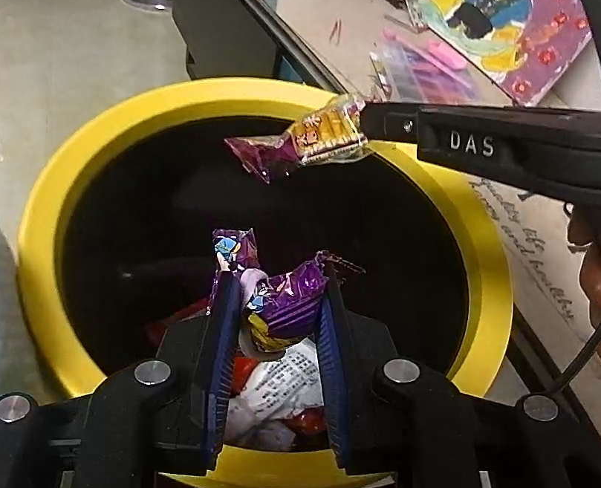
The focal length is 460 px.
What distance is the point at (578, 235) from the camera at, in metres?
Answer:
0.147 metres
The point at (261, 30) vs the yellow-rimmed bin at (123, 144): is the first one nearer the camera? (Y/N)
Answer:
N
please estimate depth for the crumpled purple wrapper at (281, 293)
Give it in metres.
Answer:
0.124 metres
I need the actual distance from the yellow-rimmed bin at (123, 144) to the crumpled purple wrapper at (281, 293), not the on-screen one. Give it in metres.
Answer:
0.191 metres
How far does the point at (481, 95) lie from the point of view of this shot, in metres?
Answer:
0.522 metres
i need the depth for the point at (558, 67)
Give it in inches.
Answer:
20.7 inches
